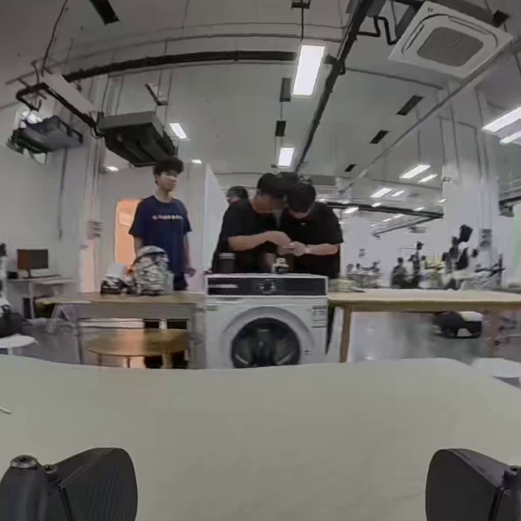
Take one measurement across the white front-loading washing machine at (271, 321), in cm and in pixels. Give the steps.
Real size: about 58.3 cm
Opposite edges: (205, 321), (326, 321)
Apparent size = 326 - 205 = 121 px
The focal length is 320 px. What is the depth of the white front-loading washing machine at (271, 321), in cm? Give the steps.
Depth = focal length * real size / apparent size = 320 * 58.3 / 121 = 154.2 cm
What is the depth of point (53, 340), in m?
3.54
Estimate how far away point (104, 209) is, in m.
5.90
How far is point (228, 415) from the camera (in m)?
0.65
